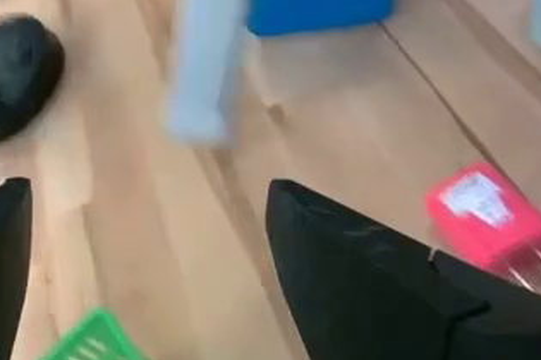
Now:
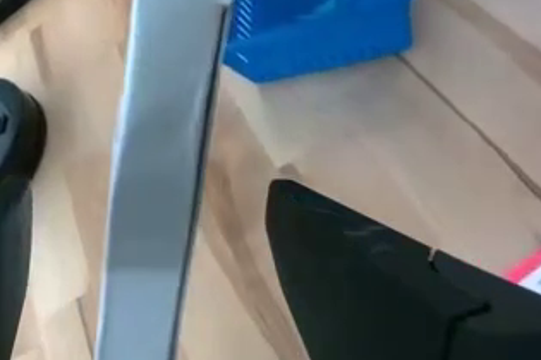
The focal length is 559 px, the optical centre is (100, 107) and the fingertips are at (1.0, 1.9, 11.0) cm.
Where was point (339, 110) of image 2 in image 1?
[326, 65]
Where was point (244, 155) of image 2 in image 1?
[241, 96]
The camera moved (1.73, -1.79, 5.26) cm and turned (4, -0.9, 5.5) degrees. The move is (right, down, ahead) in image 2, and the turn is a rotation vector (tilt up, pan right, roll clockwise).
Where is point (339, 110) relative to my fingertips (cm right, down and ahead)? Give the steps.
Match in image 1: (326, 65)
Lens distortion: small
Corrected for the turn = (326, 65) rotated by (-4, 0.9, -5.5) degrees = (332, 82)
Shift in y = 82 - 110 = -28 px
Pixels from centre = 82 - 107 = -25 px
Depth = (focal length * move down - pixels from centre * move ahead) / shift = (559 * (-1.79) - (-25) * 5.26) / (-28) = (-1000.61 - (-131.5)) / (-28) = -869.11 / (-28) = 31.0 cm
Right of the camera = (x - centre x) * depth / focal length = (339 - 100) * 31.0 / 559 = 13.3 cm
Down from the camera = (y - centre y) * depth / focal length = (110 - 107) * 31.0 / 559 = 0.2 cm
From the fingertips = (right, down, depth) - fingertips = (13.3, 0.2, 31.0) - (1.0, 1.9, 11.0) = (12.3, -1.7, 20.0) cm
Would closing now pinch that exact spot? no
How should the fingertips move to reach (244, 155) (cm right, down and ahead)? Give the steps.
Match in image 1: (241, 96)
Lens distortion: small
Corrected for the turn = (241, 96) rotated by (-4, 0.9, -5.5) degrees = (251, 121)
Shift in y = 121 - 155 = -34 px
Pixels from centre = 121 - 107 = 14 px
Depth = (focal length * move down - pixels from centre * move ahead) / shift = (559 * (-1.79) - 14 * 5.26) / (-34) = (-1000.61 - 73.64) / (-34) = -1074.25 / (-34) = 31.6 cm
Right of the camera = (x - centre x) * depth / focal length = (244 - 100) * 31.6 / 559 = 8.1 cm
Down from the camera = (y - centre y) * depth / focal length = (155 - 107) * 31.6 / 559 = 2.7 cm
From the fingertips = (right, down, depth) - fingertips = (8.1, 2.7, 31.6) - (1.0, 1.9, 11.0) = (7.1, 0.8, 20.6) cm
Would closing now pinch that exact spot? no
